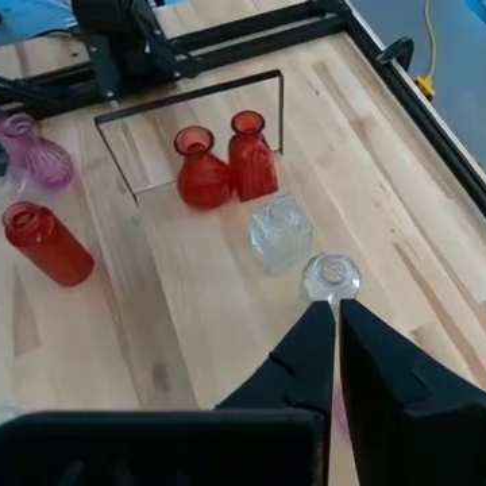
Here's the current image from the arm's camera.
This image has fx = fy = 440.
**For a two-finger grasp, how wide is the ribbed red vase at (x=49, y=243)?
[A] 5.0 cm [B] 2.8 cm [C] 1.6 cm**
A

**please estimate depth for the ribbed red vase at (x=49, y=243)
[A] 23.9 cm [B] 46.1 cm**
B

